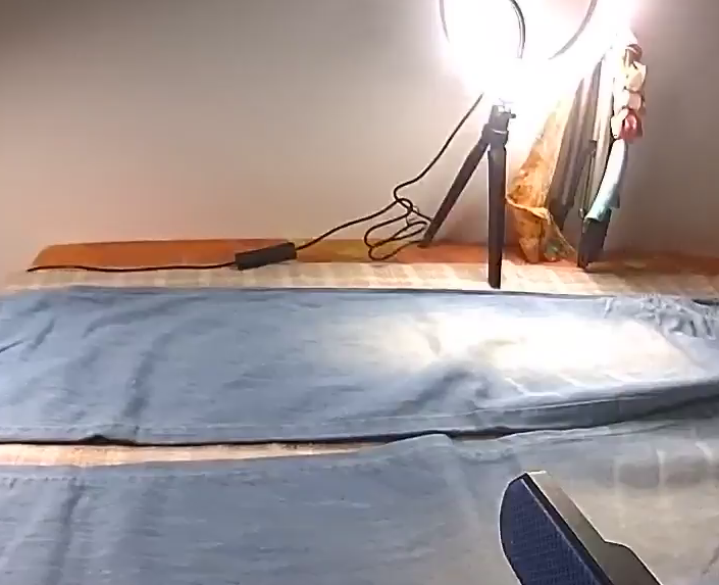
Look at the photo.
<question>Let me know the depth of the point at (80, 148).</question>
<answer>64.7 cm.</answer>
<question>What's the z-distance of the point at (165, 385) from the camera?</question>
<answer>The camera is 44.7 cm from the point at (165, 385).</answer>
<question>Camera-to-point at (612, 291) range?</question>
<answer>The depth is 67.6 cm.</answer>
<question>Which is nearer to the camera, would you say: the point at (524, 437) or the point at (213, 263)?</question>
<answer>The point at (524, 437) is closer to the camera.</answer>
